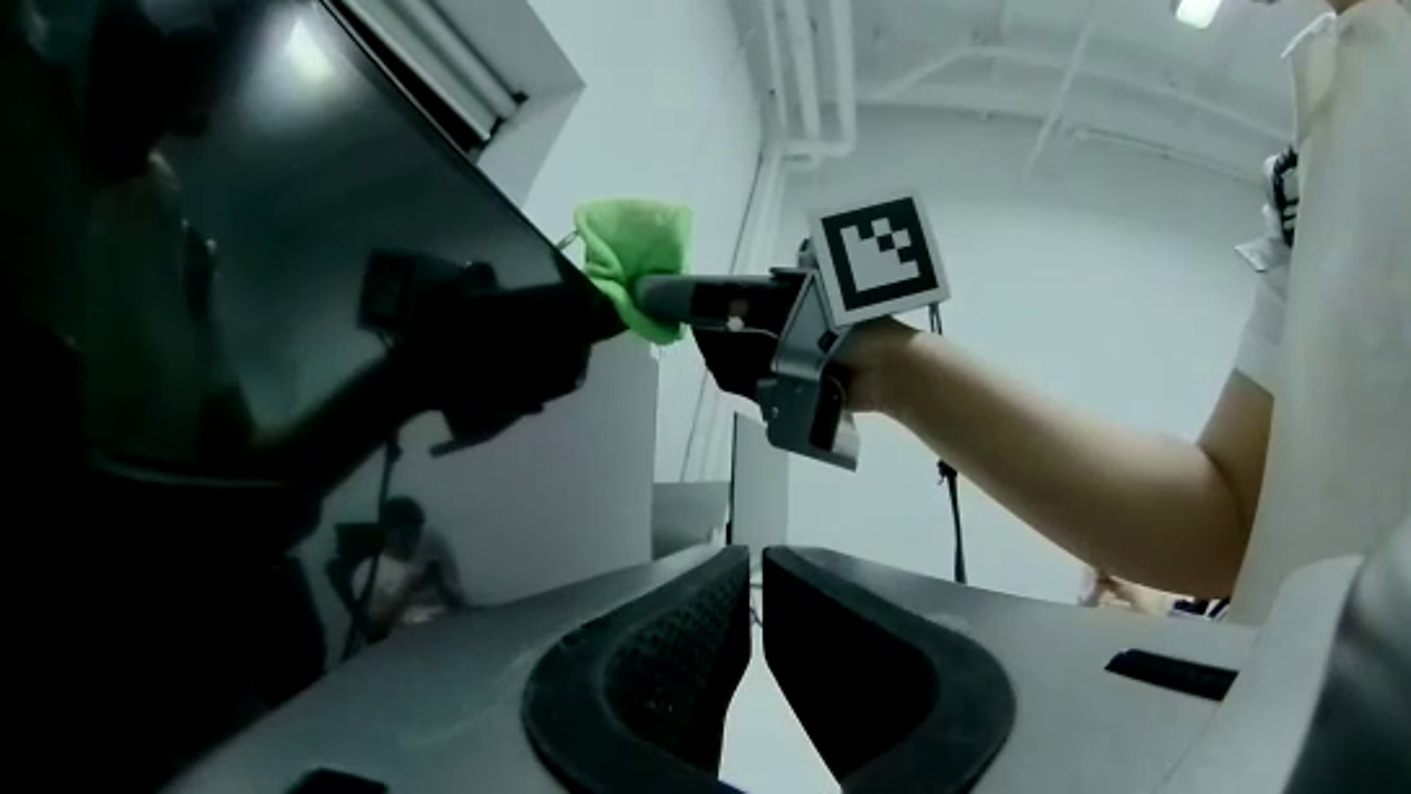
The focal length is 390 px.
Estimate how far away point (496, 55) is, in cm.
61.6
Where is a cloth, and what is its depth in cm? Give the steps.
Location: (628, 245)
Endpoints: (632, 198), (632, 333)
Size in the image = 333 - 198 = 135 px
True size ≈ 9.4 cm
Distance from the camera = focal length * true size / size in the image = 390 * 9.4 / 135 = 27.2 cm
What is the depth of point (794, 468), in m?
1.76
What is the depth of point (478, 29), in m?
0.55
